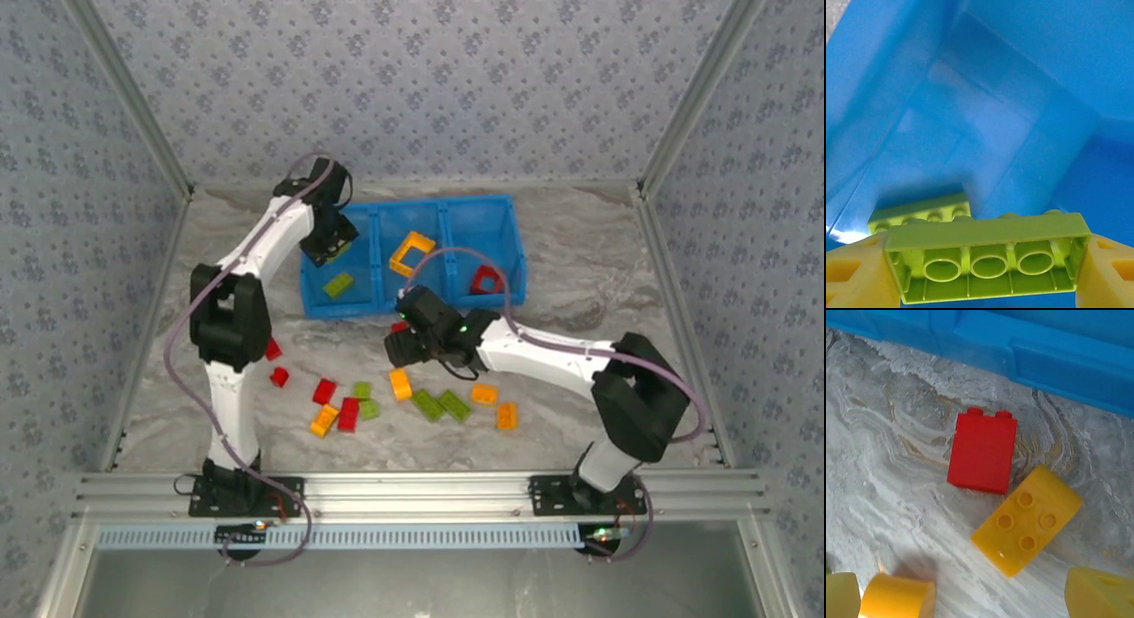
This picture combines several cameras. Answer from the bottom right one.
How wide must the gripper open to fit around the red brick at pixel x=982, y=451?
Maybe 32mm.
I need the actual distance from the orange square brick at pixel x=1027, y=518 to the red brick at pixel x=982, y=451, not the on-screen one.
It comes to 43mm.
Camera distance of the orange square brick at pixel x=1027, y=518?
Around 155mm.
